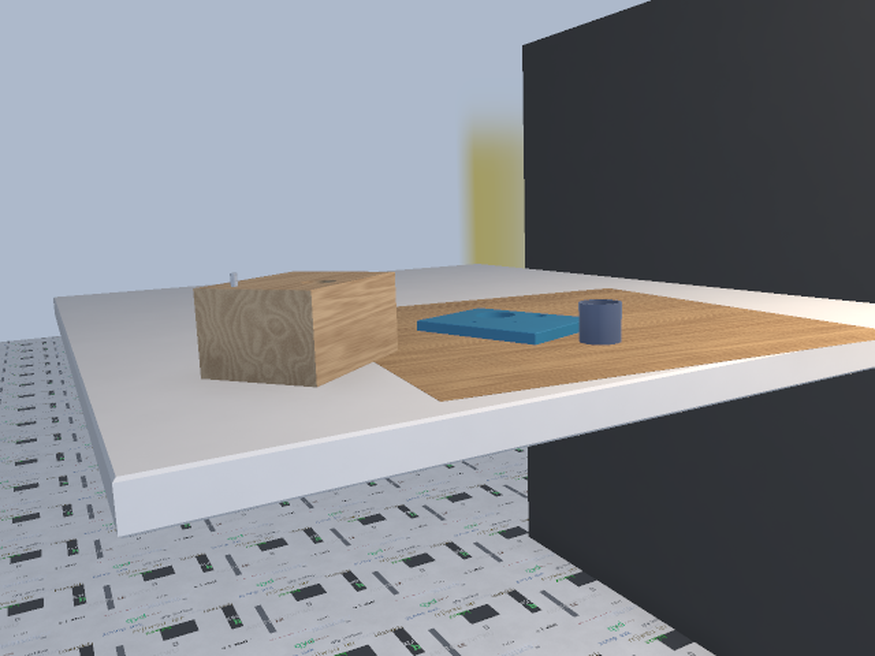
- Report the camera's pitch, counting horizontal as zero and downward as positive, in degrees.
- 10 deg
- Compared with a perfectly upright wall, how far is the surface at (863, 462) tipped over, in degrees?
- 0 deg
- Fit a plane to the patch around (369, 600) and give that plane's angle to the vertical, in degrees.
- 90 deg
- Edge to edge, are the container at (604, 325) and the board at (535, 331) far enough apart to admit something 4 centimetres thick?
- No
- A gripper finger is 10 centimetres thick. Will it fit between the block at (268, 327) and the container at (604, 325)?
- Yes
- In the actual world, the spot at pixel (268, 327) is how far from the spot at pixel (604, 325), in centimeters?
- 27 centimetres
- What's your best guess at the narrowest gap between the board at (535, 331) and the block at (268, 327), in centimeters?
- 8 centimetres
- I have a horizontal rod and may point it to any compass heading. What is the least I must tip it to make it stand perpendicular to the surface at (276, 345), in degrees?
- 0 deg
